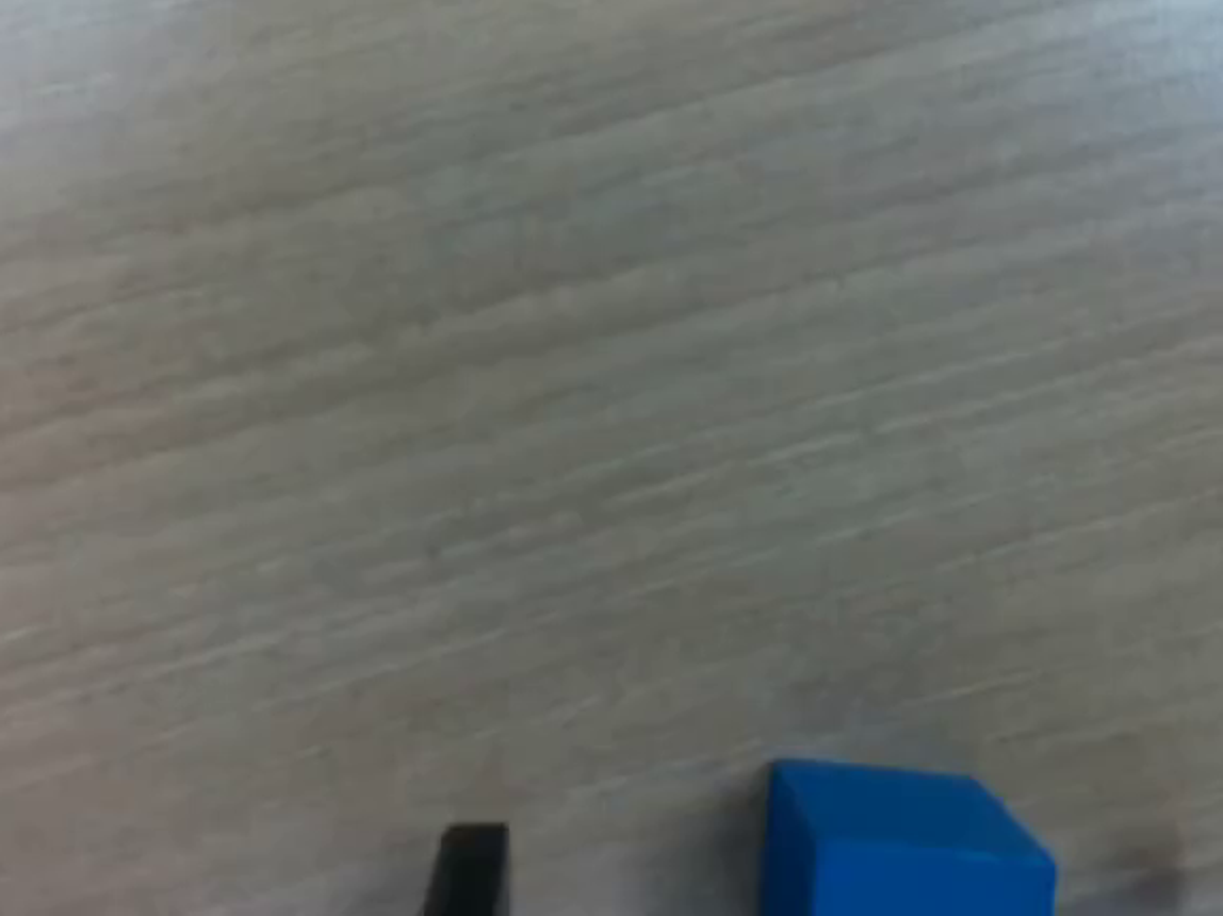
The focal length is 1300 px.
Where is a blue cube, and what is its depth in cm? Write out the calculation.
Pixel: (863, 840)
Edge pixels: (765, 838), (1032, 838)
Span in pixels = 1032 - 765 = 267 px
True span ≈ 3.0 cm
Depth = focal length × true span / span in pixels = 1300 × 3.0 / 267 = 14.6 cm
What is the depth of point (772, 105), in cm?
15.2
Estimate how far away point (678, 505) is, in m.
0.156
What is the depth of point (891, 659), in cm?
15.9
